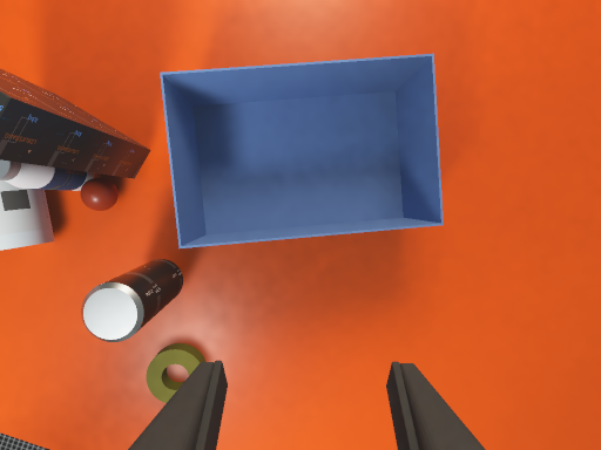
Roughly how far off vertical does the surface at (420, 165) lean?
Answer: About 0°.
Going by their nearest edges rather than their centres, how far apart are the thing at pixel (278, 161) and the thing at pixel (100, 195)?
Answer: About 9 centimetres.
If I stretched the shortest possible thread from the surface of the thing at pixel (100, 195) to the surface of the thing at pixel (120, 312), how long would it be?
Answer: About 7 centimetres.
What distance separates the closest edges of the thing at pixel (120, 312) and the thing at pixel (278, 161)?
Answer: About 5 centimetres.
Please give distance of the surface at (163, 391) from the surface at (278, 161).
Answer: About 31 centimetres.
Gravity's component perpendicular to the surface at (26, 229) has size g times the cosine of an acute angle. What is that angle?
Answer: About 53°.
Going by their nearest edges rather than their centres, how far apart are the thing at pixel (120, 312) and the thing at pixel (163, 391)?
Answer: About 5 centimetres.
